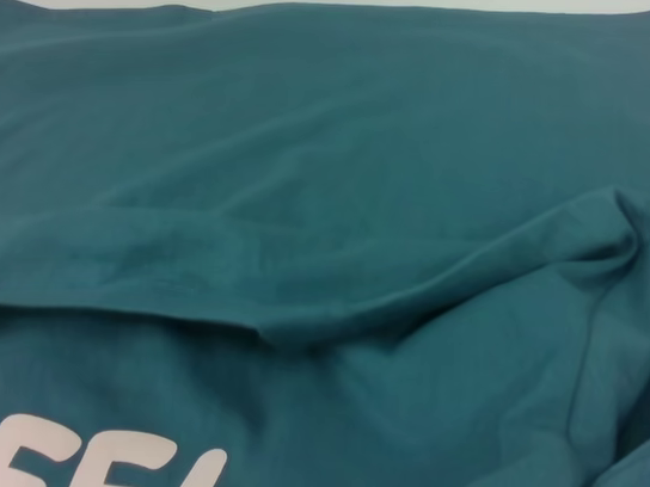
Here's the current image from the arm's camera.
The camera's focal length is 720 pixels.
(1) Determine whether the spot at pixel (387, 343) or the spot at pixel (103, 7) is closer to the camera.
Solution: the spot at pixel (387, 343)
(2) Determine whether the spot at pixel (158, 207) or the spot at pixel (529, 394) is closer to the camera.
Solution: the spot at pixel (529, 394)
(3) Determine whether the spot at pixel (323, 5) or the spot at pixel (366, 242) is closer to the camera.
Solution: the spot at pixel (366, 242)
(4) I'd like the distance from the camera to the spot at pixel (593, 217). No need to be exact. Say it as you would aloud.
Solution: thirty-one centimetres
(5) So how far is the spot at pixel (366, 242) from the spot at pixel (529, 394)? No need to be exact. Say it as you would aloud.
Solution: ten centimetres
